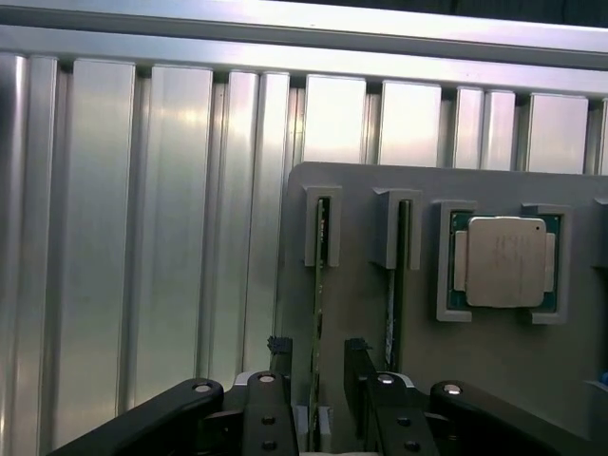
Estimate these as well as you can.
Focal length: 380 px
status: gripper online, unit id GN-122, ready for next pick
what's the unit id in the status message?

GN-122

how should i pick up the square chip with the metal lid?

hold it by its edges and don't touch the contacts underneath.

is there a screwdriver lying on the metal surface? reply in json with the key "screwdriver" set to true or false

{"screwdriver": false}

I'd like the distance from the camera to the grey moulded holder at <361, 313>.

18.8 cm

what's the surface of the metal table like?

ribbed, with long parallel grooves

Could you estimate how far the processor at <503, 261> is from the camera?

17.6 cm

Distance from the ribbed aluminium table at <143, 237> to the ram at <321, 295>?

9.6 cm

